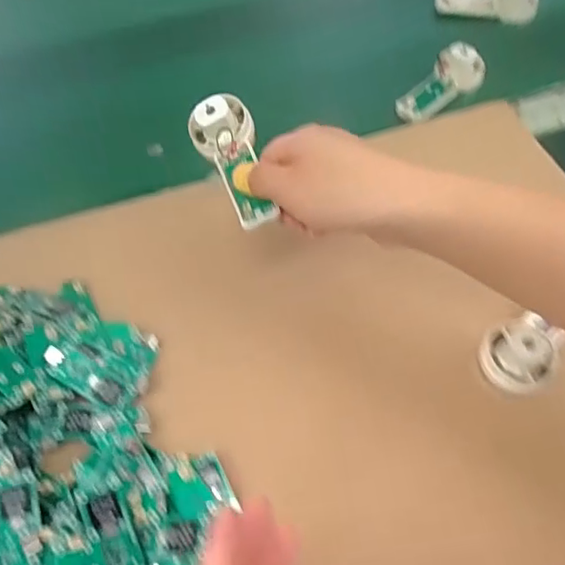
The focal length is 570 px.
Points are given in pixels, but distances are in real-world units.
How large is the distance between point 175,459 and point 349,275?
0.166 meters

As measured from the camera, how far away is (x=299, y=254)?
0.397 meters

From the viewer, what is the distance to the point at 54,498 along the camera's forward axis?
280 millimetres

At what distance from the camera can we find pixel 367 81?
1.127 metres

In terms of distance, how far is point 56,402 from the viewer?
315 mm

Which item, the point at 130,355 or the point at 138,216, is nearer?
the point at 130,355

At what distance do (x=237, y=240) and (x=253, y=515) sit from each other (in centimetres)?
23.0

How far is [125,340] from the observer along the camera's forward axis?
33.9 cm

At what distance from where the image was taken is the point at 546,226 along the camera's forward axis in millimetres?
259

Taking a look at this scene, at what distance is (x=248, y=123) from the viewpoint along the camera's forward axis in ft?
1.156

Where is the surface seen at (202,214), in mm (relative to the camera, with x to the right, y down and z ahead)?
(-61, -52, 429)

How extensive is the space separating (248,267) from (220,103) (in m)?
0.111

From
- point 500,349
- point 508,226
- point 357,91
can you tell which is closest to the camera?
point 508,226

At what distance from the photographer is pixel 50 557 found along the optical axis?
0.828 feet

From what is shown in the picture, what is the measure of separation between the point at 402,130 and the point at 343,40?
731 mm

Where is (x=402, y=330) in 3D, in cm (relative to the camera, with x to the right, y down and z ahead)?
(7.6, 3.1, 36.1)

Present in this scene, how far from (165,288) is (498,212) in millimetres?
215

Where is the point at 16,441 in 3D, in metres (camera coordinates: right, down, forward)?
(-0.142, 0.085, 0.302)

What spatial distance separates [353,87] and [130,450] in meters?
0.985

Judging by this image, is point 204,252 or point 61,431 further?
point 204,252

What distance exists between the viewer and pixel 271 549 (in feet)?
0.712

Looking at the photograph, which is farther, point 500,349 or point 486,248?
point 500,349

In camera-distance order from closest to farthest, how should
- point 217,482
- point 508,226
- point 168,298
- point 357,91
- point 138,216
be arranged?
point 508,226, point 217,482, point 168,298, point 138,216, point 357,91
